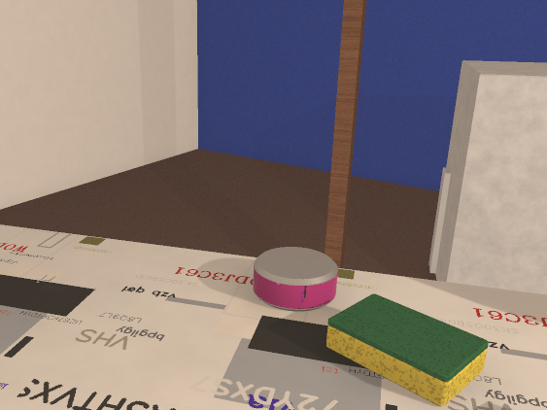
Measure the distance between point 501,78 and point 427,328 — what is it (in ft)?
5.47

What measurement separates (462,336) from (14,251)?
50.1 cm

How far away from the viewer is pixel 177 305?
54.1 centimetres

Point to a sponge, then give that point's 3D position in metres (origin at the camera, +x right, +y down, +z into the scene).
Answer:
[408,348], at (0.104, 0.112, 0.441)

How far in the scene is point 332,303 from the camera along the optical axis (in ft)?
1.84

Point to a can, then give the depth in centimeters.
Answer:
(294,279), 53.1 centimeters

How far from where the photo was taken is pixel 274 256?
57.9 centimetres

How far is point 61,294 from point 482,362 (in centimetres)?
39.4

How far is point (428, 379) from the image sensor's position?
1.379ft

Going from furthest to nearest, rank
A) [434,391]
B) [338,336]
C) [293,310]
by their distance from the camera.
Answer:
1. [293,310]
2. [338,336]
3. [434,391]

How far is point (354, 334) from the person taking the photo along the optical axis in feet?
1.51

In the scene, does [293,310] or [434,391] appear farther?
[293,310]

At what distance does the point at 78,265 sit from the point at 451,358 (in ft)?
1.32

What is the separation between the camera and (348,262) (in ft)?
8.71

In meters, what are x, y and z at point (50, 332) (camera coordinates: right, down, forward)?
(-0.201, 0.115, 0.483)

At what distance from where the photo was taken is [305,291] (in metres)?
0.53

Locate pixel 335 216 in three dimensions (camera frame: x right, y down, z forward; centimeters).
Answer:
(22.5, 4.2, 205.7)

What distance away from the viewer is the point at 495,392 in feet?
1.45

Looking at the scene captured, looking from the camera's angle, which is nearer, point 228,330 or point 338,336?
point 338,336
